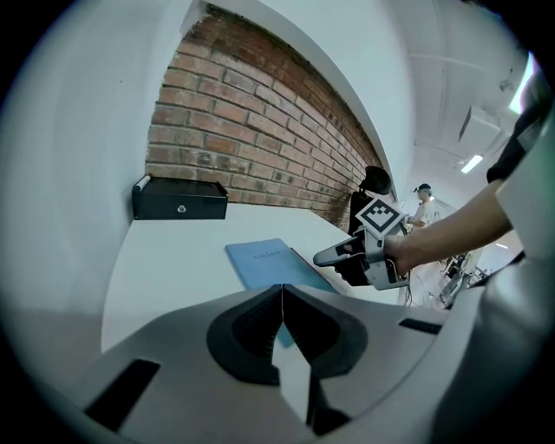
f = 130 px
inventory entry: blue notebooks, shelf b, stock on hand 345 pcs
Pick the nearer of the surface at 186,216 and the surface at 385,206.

surface at 385,206

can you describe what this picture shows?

a wide-angle view from a gripper over a white table with a blue notebook and a black box, while someone's arm with another gripper device reaches in from the right.

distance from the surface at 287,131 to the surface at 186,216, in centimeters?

50.7

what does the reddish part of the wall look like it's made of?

brick

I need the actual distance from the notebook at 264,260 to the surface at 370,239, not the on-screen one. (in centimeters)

20.0

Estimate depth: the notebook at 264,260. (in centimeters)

26.1

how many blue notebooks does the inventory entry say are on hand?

the entry lists 345 pcs on hand.

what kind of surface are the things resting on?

they're resting on a plain white tabletop.

